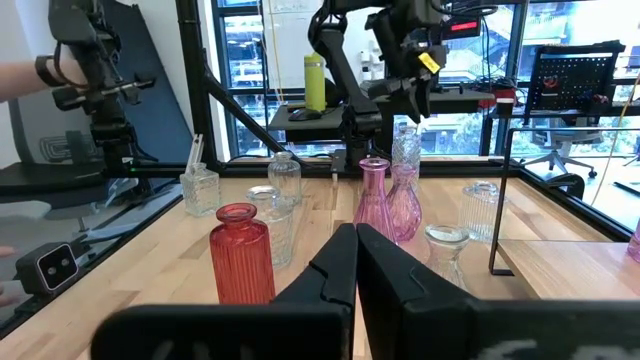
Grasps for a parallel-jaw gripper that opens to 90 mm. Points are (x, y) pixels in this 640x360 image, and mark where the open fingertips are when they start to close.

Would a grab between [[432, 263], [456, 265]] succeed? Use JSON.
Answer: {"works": false, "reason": "too_narrow"}

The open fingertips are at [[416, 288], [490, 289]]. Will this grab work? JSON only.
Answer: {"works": false, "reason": "misses"}

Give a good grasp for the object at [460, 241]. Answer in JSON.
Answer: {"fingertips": [[409, 258], [479, 270]]}

